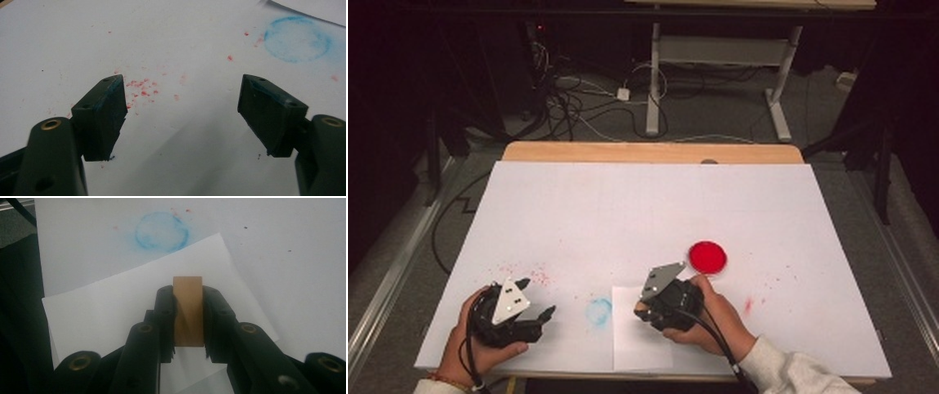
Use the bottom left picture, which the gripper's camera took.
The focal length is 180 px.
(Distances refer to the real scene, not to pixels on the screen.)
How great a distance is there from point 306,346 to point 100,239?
0.619 feet

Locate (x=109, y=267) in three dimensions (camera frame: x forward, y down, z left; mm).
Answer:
(147, -23, 52)

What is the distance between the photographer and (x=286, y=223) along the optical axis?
0.173 metres

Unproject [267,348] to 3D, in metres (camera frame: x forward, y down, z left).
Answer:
(0.061, 0.018, -0.032)

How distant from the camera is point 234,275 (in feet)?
0.489

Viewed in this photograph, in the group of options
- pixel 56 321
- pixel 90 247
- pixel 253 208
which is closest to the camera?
pixel 56 321

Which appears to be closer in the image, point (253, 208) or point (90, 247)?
point (90, 247)

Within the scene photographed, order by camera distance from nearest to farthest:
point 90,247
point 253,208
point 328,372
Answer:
point 328,372 < point 90,247 < point 253,208

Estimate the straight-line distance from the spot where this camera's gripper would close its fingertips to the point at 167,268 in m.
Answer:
0.048

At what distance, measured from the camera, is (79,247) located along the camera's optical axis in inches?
6.00

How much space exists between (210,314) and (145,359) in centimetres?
3.8

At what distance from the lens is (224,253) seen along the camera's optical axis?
6.10 inches

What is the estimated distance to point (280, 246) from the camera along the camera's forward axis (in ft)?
0.535

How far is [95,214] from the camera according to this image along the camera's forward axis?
0.165 m

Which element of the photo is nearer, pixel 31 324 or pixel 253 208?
pixel 31 324

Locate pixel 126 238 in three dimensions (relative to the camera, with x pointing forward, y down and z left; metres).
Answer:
(0.158, -0.051, 0.042)

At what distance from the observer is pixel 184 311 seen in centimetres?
9.7

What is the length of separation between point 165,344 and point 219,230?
129mm

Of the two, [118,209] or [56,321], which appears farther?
[118,209]

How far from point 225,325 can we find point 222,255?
0.094m

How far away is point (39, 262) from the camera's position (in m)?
0.153

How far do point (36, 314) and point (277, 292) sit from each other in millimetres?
195

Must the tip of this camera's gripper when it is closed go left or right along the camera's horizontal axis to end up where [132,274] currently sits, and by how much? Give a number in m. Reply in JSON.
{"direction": "left", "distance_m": 0.042}

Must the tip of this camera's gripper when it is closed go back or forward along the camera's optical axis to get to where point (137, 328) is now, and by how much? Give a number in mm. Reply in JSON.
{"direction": "back", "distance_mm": 40}

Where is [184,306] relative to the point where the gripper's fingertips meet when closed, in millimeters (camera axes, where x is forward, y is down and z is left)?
(-15, -1, 3)

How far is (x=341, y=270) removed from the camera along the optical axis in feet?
0.519

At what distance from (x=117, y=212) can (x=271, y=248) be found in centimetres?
14.7
